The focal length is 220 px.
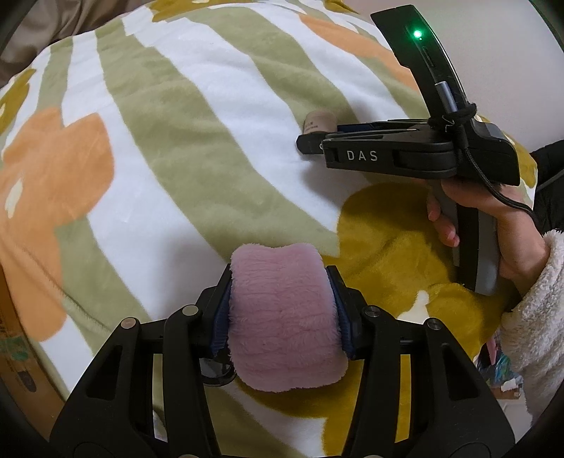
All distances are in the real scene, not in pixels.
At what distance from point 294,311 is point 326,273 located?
0.088ft

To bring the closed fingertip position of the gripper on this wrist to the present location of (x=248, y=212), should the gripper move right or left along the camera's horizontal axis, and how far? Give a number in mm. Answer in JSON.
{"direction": "left", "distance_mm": 23}

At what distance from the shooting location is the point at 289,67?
0.181m

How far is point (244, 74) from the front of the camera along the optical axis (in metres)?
0.169

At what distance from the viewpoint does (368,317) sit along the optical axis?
0.237ft

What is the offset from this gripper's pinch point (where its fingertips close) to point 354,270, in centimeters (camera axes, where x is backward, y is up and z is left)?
(-1.1, -0.3, -5.1)

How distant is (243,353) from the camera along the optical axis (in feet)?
0.259

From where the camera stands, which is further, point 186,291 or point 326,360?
point 186,291

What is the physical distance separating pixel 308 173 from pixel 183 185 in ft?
0.327

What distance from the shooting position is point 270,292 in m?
0.093

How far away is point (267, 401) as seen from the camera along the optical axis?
10.4 cm

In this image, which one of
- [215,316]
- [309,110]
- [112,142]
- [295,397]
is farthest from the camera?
[309,110]

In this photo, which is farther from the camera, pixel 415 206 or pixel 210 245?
pixel 415 206

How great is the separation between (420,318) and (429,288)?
2.8 cm

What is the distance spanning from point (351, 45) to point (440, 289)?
0.294 meters

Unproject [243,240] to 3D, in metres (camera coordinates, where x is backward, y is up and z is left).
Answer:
(-0.145, -0.016, 0.026)

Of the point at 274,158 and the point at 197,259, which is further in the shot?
the point at 274,158

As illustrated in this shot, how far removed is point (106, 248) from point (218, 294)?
10.4cm

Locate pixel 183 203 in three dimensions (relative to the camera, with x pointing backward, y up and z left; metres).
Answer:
(-0.140, 0.009, 0.068)

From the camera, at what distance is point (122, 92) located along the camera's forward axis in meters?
0.144

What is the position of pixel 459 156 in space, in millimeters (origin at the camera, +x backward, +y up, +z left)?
(-77, 30, -88)

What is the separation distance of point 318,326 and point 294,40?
0.264m

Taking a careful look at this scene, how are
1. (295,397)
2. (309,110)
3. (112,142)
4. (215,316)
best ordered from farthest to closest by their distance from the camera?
(309,110)
(112,142)
(295,397)
(215,316)

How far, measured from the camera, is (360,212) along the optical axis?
172 mm

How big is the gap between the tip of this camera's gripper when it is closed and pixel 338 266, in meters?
0.043

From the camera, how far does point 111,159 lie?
0.137 meters

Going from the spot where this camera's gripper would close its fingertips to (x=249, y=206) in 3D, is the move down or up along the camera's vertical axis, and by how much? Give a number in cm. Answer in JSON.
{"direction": "up", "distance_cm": 4.2}
